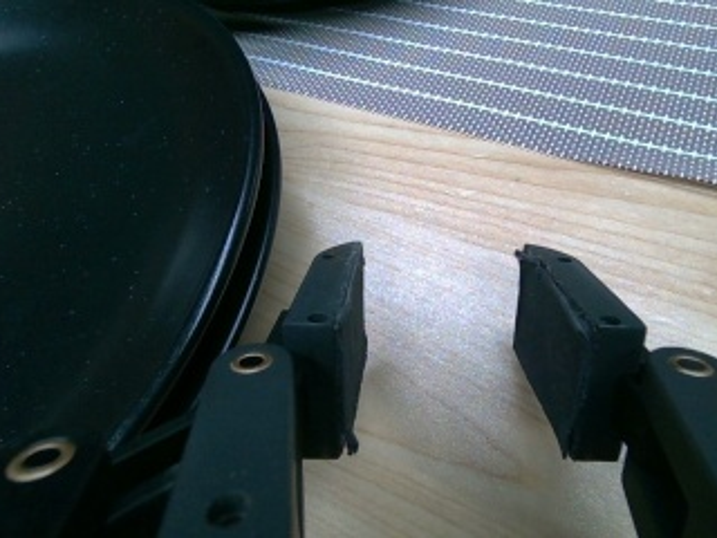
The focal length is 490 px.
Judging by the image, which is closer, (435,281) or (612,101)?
(435,281)

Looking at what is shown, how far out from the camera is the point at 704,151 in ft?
0.425

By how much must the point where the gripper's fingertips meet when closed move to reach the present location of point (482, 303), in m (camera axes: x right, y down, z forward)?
(0.012, 0.000, 0.008)

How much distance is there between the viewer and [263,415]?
0.060 m

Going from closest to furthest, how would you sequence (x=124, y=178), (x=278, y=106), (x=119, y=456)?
(x=119, y=456), (x=124, y=178), (x=278, y=106)

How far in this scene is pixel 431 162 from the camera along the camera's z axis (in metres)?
0.147

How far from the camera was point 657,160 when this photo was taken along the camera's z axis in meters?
0.131

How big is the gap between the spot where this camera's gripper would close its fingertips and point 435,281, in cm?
1.5

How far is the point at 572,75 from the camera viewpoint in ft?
0.510

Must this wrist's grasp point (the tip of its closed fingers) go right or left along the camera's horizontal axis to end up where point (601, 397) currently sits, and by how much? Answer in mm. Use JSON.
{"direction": "right", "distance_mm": 18}

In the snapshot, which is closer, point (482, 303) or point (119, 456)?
point (119, 456)

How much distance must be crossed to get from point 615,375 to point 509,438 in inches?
1.55

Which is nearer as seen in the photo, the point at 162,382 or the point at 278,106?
the point at 162,382

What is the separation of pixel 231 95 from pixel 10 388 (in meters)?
0.085

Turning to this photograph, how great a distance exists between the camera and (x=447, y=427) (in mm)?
105

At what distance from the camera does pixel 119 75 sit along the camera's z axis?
6.29 inches

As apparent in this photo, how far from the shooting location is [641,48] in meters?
0.157

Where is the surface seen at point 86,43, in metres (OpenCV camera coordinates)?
(-0.089, -0.074, 0.167)

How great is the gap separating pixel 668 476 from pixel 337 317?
0.050 meters

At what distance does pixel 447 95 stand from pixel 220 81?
0.240 feet

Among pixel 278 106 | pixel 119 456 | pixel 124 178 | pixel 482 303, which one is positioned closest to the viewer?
pixel 119 456

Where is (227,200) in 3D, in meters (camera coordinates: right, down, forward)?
(-0.028, -0.015, 0.106)

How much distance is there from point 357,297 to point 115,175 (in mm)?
93

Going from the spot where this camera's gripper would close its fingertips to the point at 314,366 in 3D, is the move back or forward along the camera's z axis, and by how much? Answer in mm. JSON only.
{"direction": "back", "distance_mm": 37}

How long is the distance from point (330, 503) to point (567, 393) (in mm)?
56

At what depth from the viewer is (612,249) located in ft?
0.393

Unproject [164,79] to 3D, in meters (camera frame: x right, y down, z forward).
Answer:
(-0.056, -0.056, 0.148)
